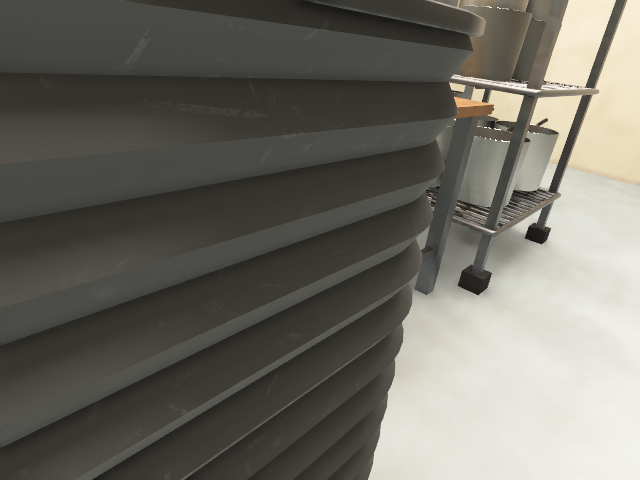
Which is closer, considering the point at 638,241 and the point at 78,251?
the point at 78,251

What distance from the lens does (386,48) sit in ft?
0.658

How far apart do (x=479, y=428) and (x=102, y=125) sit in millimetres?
1370

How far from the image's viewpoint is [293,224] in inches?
7.73

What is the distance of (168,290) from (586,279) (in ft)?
8.164

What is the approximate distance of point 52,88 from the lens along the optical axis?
0.115 metres

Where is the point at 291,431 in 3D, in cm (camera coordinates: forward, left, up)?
(27.1, 1.8, -11.8)

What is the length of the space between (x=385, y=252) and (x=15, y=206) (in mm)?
200

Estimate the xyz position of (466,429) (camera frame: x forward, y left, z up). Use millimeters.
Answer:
(1248, -415, -537)

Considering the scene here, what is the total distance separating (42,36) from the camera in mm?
106

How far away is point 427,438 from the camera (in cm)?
120.3

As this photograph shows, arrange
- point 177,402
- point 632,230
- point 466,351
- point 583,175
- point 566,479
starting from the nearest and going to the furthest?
point 177,402 < point 566,479 < point 466,351 < point 632,230 < point 583,175

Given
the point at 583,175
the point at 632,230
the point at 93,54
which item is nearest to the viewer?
the point at 93,54

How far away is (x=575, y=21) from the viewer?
4.223 metres

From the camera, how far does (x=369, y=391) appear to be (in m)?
0.354

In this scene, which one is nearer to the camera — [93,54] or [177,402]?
[93,54]

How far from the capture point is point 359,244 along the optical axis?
0.252 meters

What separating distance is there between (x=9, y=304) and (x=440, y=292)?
1923 mm

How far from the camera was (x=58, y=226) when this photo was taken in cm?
12.8

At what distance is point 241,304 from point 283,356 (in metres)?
0.051

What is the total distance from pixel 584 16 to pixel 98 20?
521.8cm

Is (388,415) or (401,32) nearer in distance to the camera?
(401,32)

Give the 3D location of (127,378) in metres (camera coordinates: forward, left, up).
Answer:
(0.164, 0.072, -0.052)
